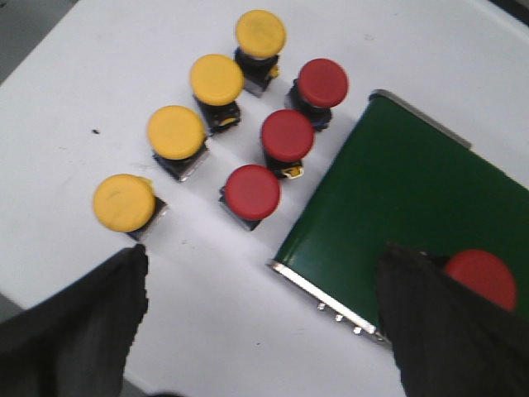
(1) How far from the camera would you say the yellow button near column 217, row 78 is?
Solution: About 29 cm.
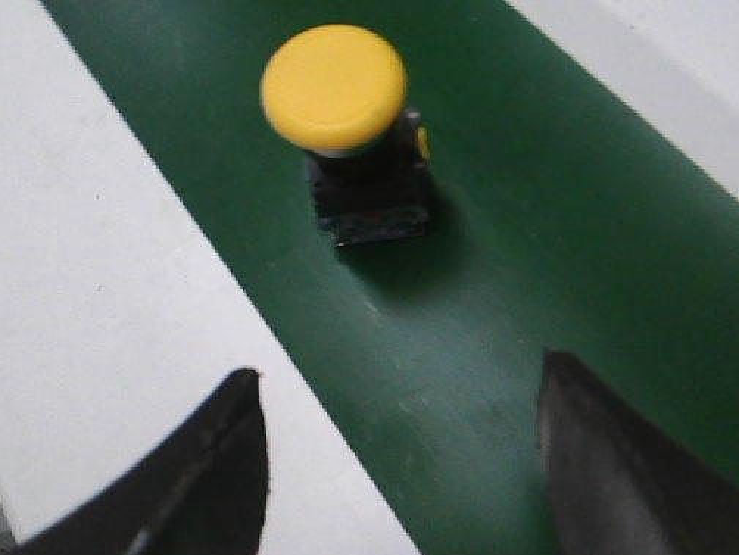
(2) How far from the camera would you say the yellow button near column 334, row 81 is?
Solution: About 19 cm.
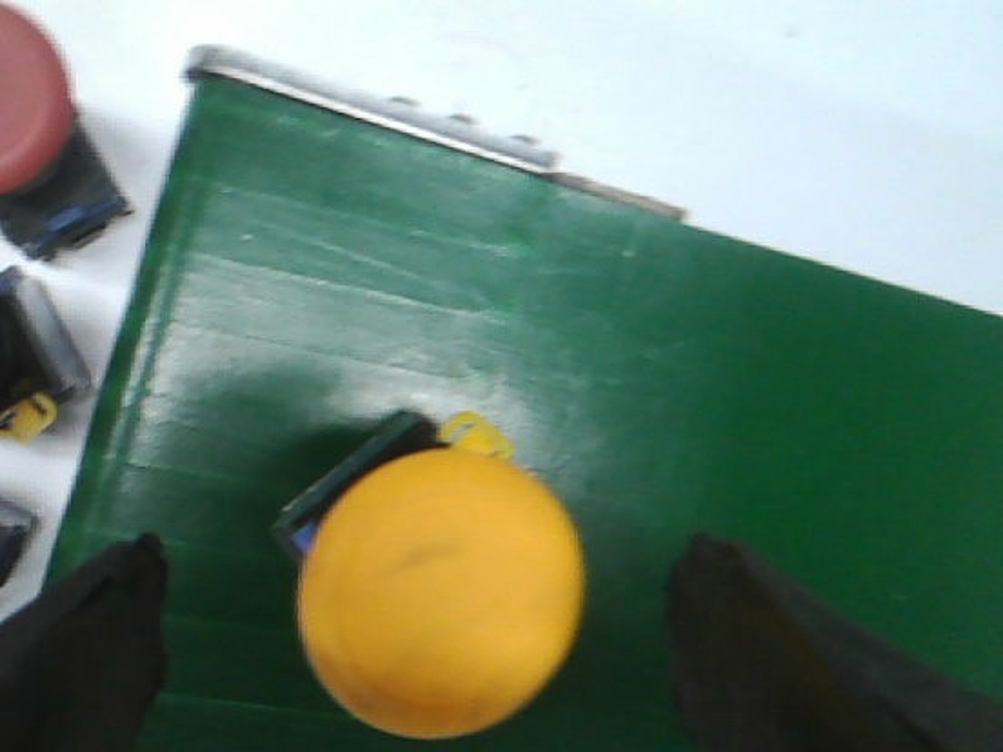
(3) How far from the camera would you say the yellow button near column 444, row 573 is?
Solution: About 12 cm.
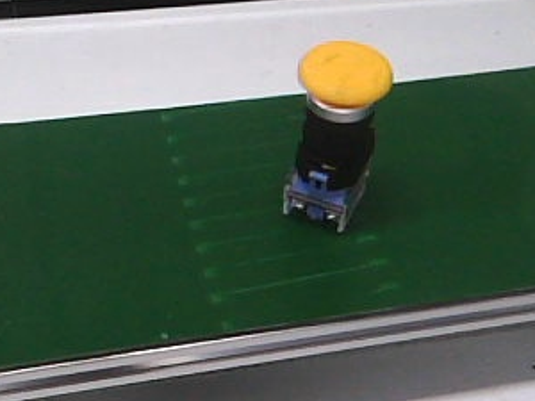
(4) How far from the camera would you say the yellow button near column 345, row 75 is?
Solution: About 33 cm.
